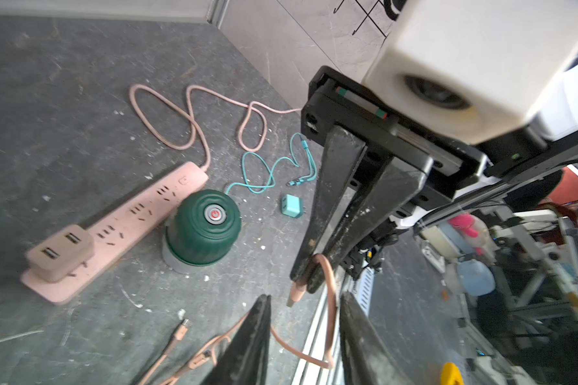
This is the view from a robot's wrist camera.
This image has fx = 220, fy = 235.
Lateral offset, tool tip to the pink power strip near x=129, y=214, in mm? It's 234 mm to the left.
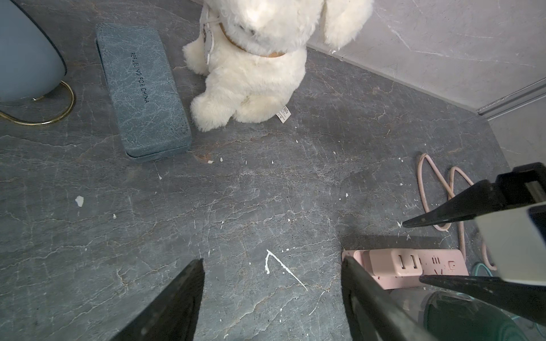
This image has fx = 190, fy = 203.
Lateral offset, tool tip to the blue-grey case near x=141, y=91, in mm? It's 146 mm to the left.
